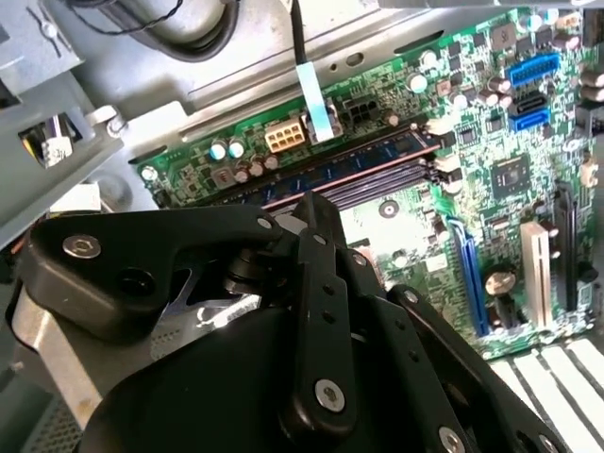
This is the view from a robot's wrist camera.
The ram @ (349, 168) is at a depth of 7.1 inches.
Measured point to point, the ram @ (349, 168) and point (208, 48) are 3.6 inches apart.
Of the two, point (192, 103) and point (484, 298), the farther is point (484, 298).
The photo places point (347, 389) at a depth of 2.6 inches.
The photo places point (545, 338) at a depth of 11.4 inches.
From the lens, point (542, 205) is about 8.8 inches away.
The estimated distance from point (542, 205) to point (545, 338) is 5.0 inches.
